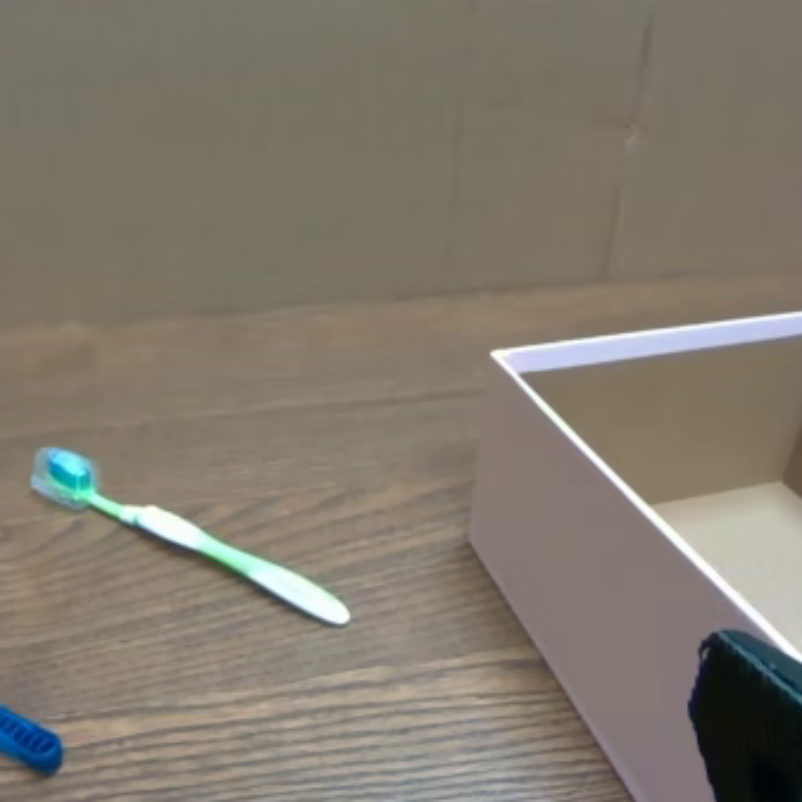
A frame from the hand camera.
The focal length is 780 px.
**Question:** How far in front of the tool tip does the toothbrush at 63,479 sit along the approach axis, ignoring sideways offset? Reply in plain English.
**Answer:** Depth-wise, along the approach, the toothbrush at 63,479 lies in front of the fingers by 26.1 cm.

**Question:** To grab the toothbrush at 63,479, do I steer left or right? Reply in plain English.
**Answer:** The toothbrush at 63,479 is positioned to the gripper's left.

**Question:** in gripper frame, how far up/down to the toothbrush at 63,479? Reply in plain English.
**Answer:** The up/down offset of the toothbrush at 63,479 from the tool axis, in the gripper frame, is 14.5 cm down.

